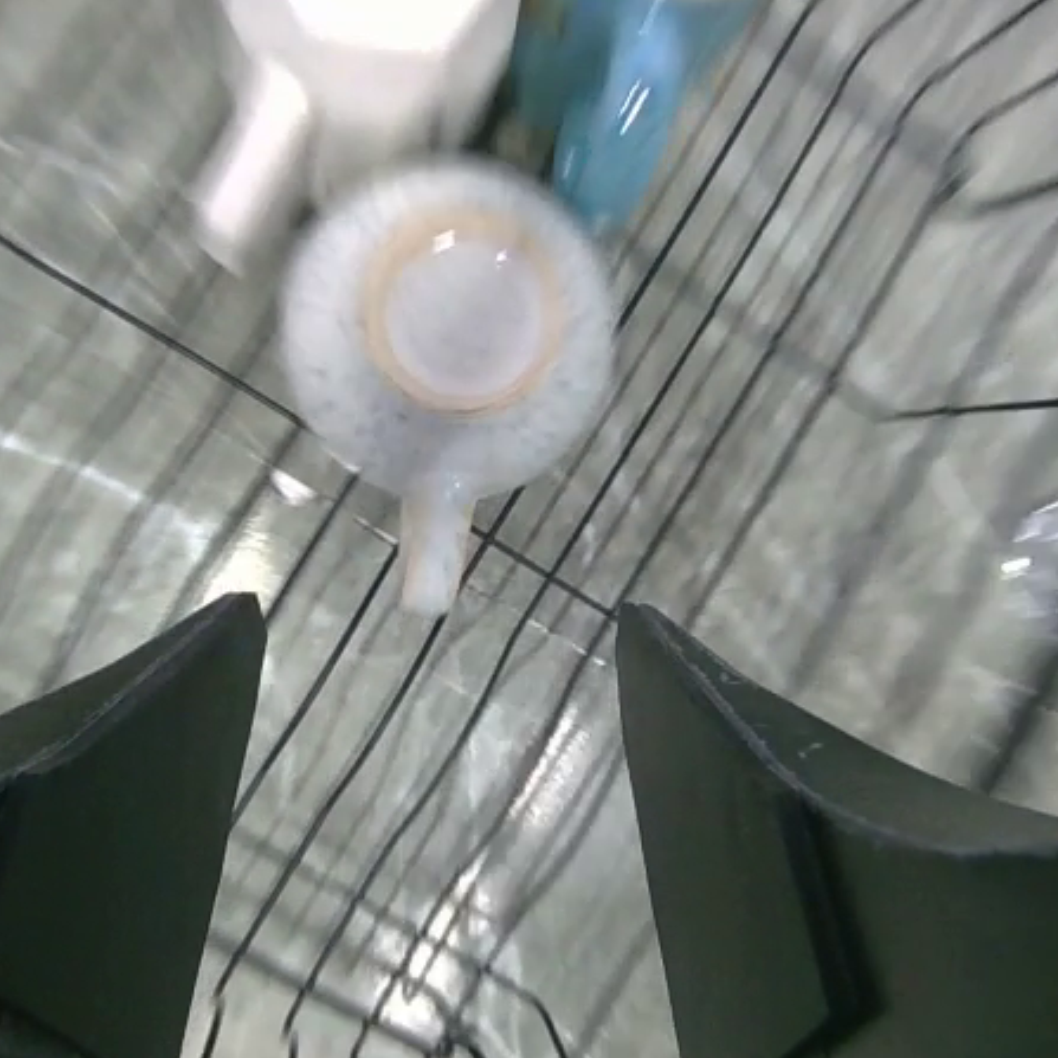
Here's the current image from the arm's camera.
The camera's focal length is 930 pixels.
Give me the range from the camera to the blue mug at x=628, y=17. Tell me briefly. Close to 9.2 inches.
how long is the blue handle actually, not in the image
Tell me briefly. Roughly 2.1 inches.
For my lab report, what is the width of the white mug at x=448, y=301? Tell me briefly. I'd say 3.5 inches.
How far away from the viewer does the white mug at x=448, y=301 sit? Tell me briefly. 9.4 inches or so.
